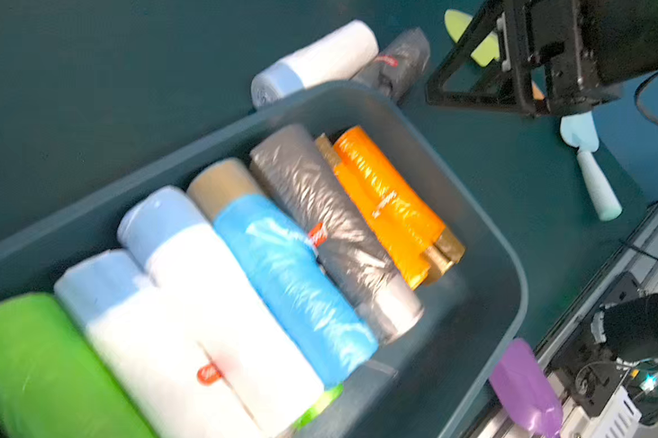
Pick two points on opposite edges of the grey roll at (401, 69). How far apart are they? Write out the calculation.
Real span ≈ 4.7 cm
Opposite edges: (382, 50), (414, 83)
Span in pixels = √((414 - 382)² + (83 - 50)²) = 46 px
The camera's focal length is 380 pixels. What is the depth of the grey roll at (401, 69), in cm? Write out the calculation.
Depth = focal length · real span / span in pixels = 380 · 4.7 / 46 = 38.8 cm
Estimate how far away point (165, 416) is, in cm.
19.2
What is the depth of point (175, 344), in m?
0.20
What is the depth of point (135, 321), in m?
0.20
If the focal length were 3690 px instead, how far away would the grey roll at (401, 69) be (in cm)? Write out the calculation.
Depth = focal length · real span / span in pixels = 3690 · 4.7 / 46 = 377.0 cm
